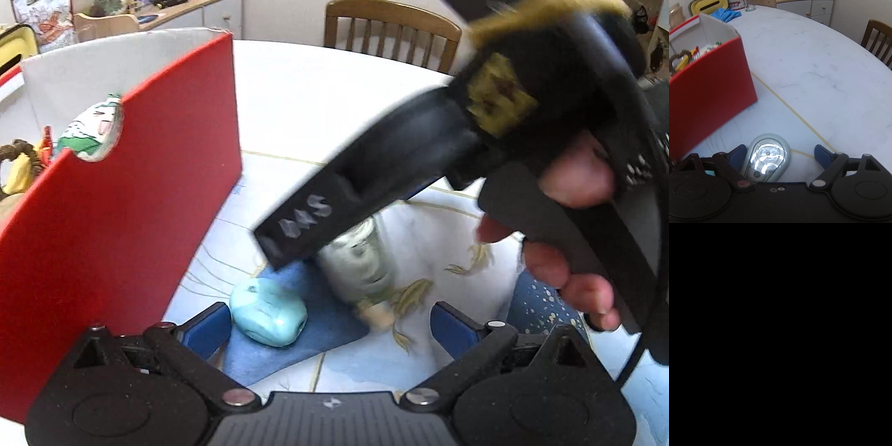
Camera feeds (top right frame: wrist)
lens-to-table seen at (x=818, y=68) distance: 22.4 cm
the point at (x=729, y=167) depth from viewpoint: 6.9 cm
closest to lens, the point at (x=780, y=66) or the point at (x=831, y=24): the point at (x=780, y=66)
